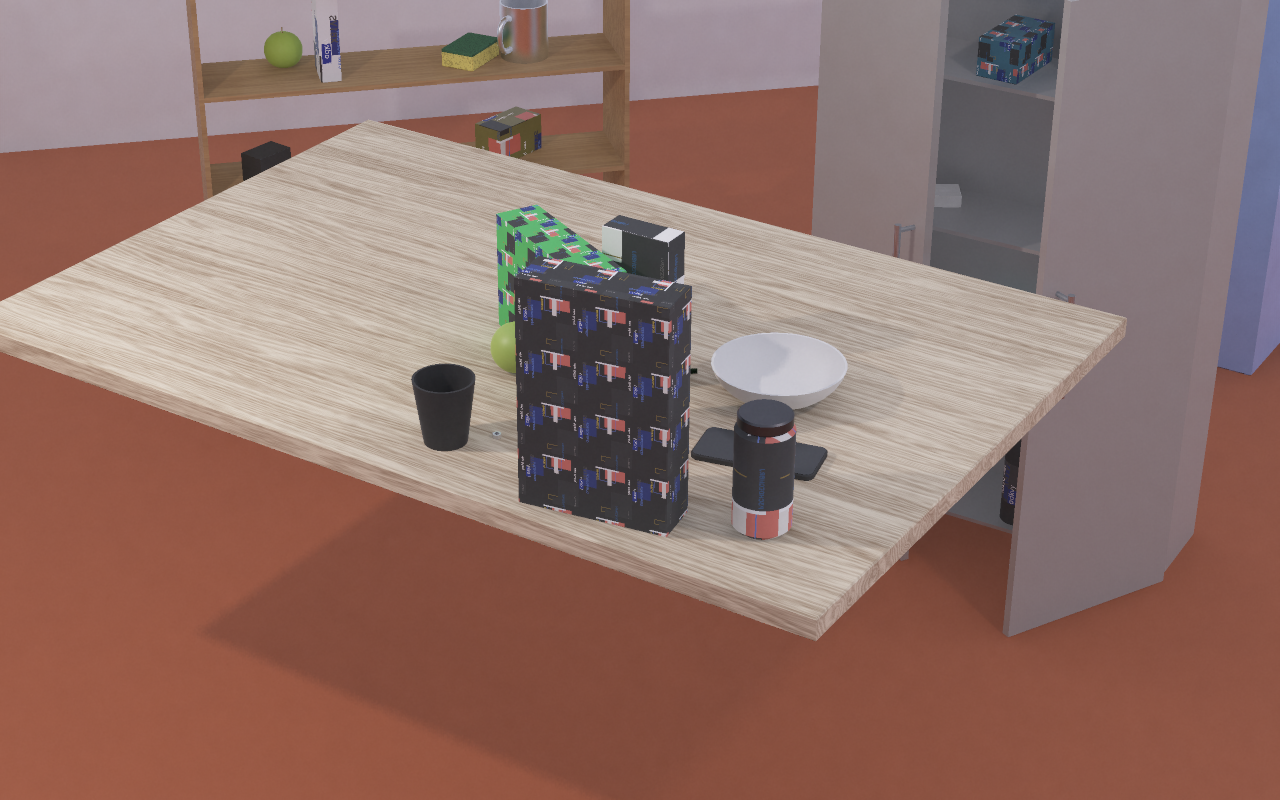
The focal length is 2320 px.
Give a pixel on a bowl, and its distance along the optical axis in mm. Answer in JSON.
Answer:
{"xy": [779, 368], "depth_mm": 2884}

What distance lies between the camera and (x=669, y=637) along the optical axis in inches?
143.35

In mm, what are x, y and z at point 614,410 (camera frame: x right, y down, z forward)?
(-28, 11, 2503)

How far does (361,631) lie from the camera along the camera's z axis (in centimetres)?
365.0

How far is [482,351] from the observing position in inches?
115.72

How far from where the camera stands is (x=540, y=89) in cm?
560.0

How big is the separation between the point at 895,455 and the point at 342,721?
3.668 ft

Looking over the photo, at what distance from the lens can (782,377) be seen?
2874 mm

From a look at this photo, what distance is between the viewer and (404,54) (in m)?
4.229

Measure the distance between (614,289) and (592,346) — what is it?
6.9 cm

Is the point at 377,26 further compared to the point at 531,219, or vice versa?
the point at 377,26

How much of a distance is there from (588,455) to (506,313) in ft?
1.568

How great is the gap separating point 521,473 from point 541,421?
3.04 inches

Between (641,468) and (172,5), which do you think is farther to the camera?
(172,5)

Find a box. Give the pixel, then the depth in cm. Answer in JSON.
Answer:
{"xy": [603, 394], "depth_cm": 250.0}

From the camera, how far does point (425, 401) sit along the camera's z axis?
267.9cm

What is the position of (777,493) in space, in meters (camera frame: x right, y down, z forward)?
(0.149, 0.101, 2.517)

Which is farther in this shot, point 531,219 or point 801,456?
point 531,219

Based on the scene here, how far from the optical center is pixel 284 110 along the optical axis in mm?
5470
